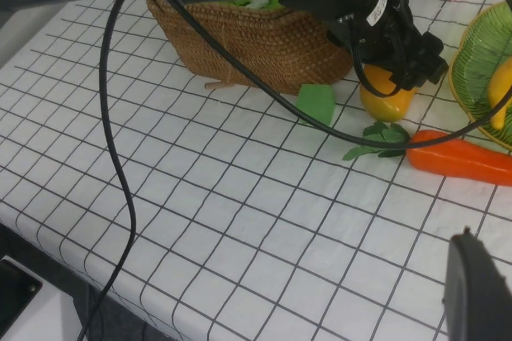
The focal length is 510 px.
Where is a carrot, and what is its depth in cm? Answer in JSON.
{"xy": [477, 165], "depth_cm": 48.2}
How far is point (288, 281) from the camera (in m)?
0.492
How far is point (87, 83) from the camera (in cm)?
78.6
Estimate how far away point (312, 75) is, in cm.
61.0
